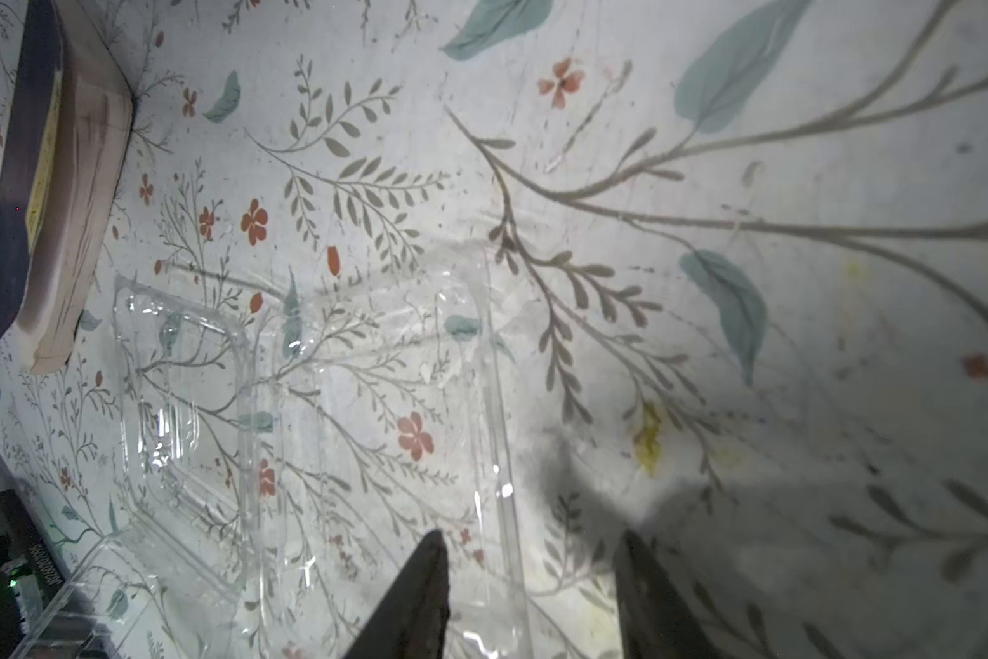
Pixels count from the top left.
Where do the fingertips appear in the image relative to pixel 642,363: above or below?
below

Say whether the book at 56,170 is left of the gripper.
yes

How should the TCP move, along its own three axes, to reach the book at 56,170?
left 9.3 in, up 2.1 in, forward 5.9 in

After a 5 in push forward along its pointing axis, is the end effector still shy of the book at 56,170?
yes

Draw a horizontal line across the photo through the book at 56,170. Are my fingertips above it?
no

